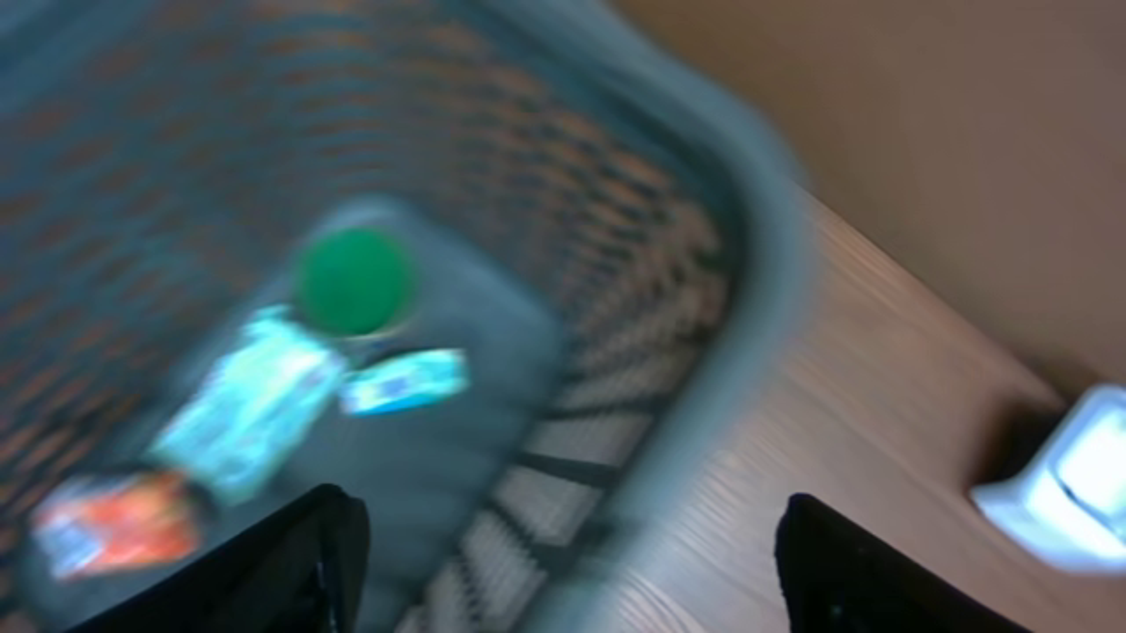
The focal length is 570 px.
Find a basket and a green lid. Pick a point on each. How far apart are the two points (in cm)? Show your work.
Basket: at (486, 125), depth ≈ 31.0 cm
Green lid: at (354, 275), depth ≈ 35.5 cm
Gap across the image ≈ 11.8 cm
Depth gap = 35.5 - 31.0 = 4.5 cm
Straight-line distance = sqrt(gap across the image^2 + depth gap^2) = sqrt(11.8^2 + 4.5^2) = 12.6 cm
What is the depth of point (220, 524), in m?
0.376
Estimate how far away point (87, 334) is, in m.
0.311
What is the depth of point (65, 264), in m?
0.277
